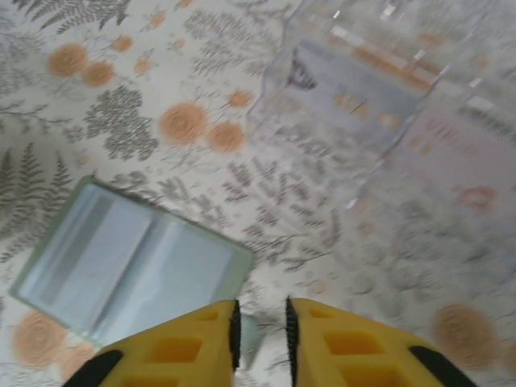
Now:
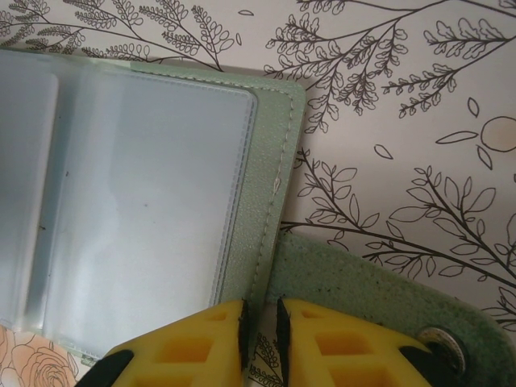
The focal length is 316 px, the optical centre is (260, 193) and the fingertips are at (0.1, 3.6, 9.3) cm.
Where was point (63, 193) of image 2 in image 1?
[134, 270]
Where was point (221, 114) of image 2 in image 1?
[218, 254]
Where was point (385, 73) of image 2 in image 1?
[283, 254]
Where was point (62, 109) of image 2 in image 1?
[147, 232]
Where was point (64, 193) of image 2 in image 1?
[134, 270]
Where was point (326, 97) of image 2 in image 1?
[259, 257]
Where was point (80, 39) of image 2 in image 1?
[160, 200]
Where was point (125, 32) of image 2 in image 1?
[183, 205]
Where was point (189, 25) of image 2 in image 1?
[212, 212]
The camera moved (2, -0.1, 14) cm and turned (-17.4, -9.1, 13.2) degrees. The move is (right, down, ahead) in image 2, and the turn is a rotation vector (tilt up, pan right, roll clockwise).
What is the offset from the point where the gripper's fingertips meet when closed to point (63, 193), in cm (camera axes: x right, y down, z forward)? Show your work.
Match in image 1: (134, 270)
Lens distortion: small
Without the rotation = (134, 270) rotated by (17.4, 9.1, -13.2) degrees = (201, 191)
Disparity in x = 201 − 63 = 138 px
Pixels from centre = 201 − 260 = -59 px
Depth = (focal length × move right − pixels from centre × move ahead) ÷ disparity = (316 × 2 − (-59) × 14) ÷ 138 = (632 − (-826)) ÷ 138 = 1458 ÷ 138 = 10.6 cm
Right of the camera = (x − centre x) × depth ÷ focal length = (63 − 260) × 10.6 ÷ 316 = -6.6 cm
Down from the camera = (y − centre y) × depth ÷ focal length = (193 − 193) × 10.6 ÷ 316 = 0.0 cm
Offset = (right, down, depth) − fingertips = (-6.6, 0.0, 10.6) − (0.1, 3.6, 9.3) = (-6.7, -3.6, 1.3) cm
Would closing now pinch that exact spot? no
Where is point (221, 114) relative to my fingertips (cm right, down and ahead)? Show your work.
Match in image 1: (218, 254)
Lens distortion: small
Without the rotation = (218, 254) rotated by (17.4, 9.1, -13.2) degrees = (272, 160)
Disparity in x = 272 − 221 = 51 px
Pixels from centre = 272 − 260 = 12 px
Depth = (focal length × move right − pixels from centre × move ahead) ÷ disparity = (316 × 2 − 12 × 14) ÷ 51 = (632 − 168) ÷ 51 = 464 ÷ 51 = 9.1 cm
Right of the camera = (x − centre x) × depth ÷ focal length = (221 − 260) × 9.1 ÷ 316 = -1.1 cm
Down from the camera = (y − centre y) × depth ÷ focal length = (114 − 193) × 9.1 ÷ 316 = -2.3 cm
Offset = (right, down, depth) − fingertips = (-1.1, -2.3, 9.1) − (0.1, 3.6, 9.3) = (-1.2, -5.9, -0.2) cm
Would closing now pinch that exact spot? no
